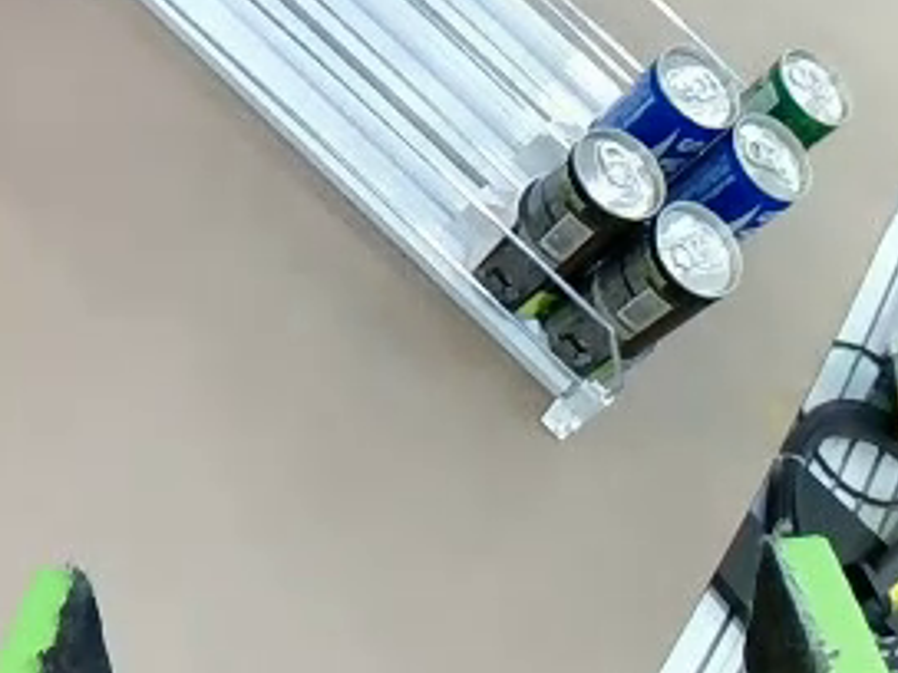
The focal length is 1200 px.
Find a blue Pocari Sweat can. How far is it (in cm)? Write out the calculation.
Position in the image: (681, 103)
Endpoints: (638, 77), (708, 147)
Apparent span = √((708 - 638)² + (147 - 77)²) = 99 px
Physical span ≈ 5.1 cm
Distance from the camera = focal length · physical span / apparent span = 1200 · 5.1 / 99 = 61.8 cm
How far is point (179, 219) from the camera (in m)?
0.615
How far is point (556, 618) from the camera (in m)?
0.590
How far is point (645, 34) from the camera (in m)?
0.818
